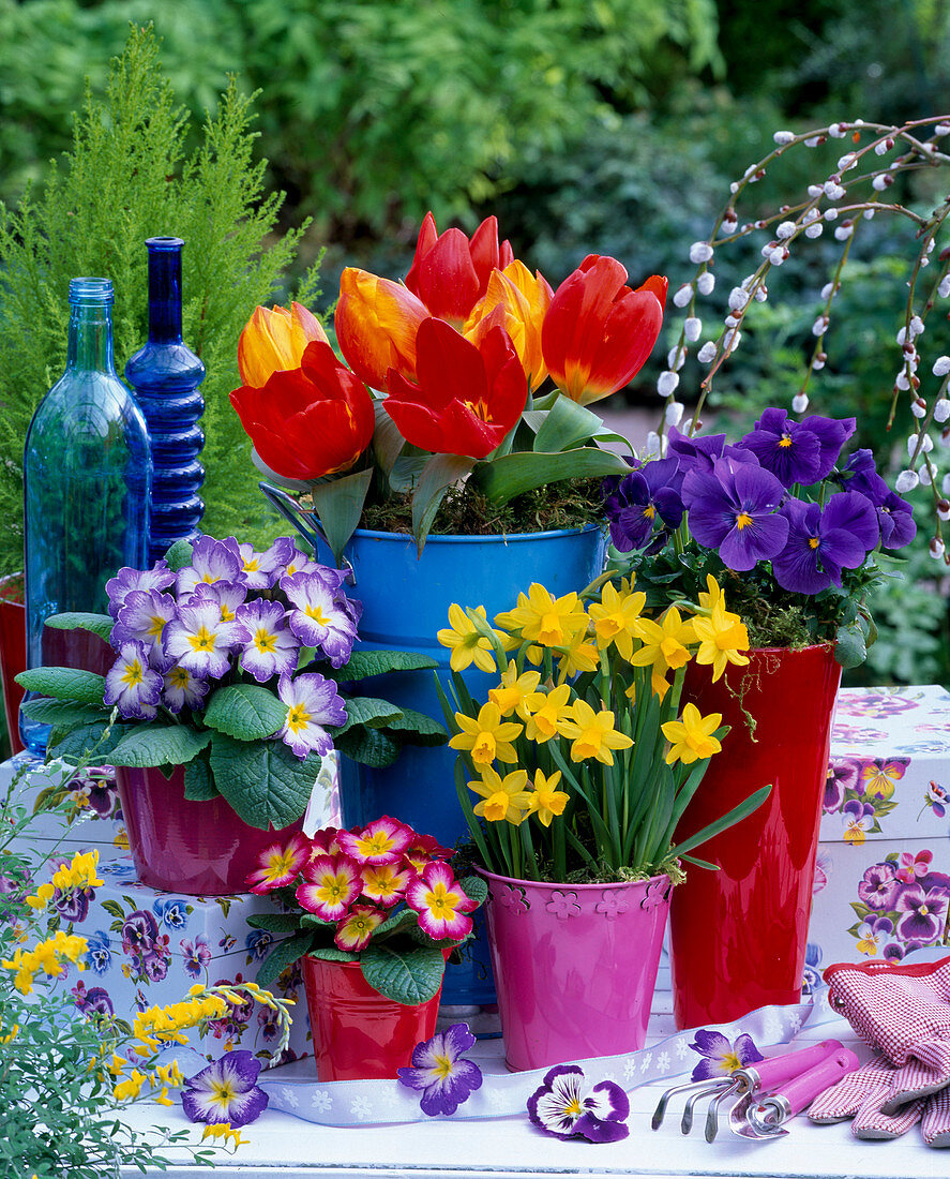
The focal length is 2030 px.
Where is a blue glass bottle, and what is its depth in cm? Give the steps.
Position in the image: (80, 494)
Edges: (42, 756), (105, 279)
Size in pixels = sqrt((105 - 42)^2 + (756 - 279)^2) = 481 px
Physical size ≈ 30.5 cm
Distance = focal length * physical size / size in pixels = 2030 * 30.5 / 481 = 128.7 cm
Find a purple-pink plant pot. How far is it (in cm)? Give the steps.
Position in the image: (574, 966)
Edges: (531, 1068), (607, 885)
Size in pixels = sqrt((607 - 531)^2 + (1068 - 885)^2) = 198 px
Physical size ≈ 11.2 cm
Distance = focal length * physical size / size in pixels = 2030 * 11.2 / 198 = 114.8 cm
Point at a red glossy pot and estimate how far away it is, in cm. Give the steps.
Position in the image: (758, 850)
Edges: (723, 1020), (783, 648)
Size in pixels = sqrt((783 - 723)^2 + (1020 - 648)^2) = 377 px
Physical size ≈ 22.3 cm
Distance = focal length * physical size / size in pixels = 2030 * 22.3 / 377 = 120.1 cm
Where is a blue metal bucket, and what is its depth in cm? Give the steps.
Position in the image: (413, 627)
Edges: (442, 999), (456, 539)
Size in pixels = sqrt((456 - 442)^2 + (999 - 539)^2) = 460 px
Physical size ≈ 27.6 cm
Distance = focal length * physical size / size in pixels = 2030 * 27.6 / 460 = 121.8 cm
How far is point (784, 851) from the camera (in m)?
1.203
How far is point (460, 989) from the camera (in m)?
1.252
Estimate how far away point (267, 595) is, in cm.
117.5
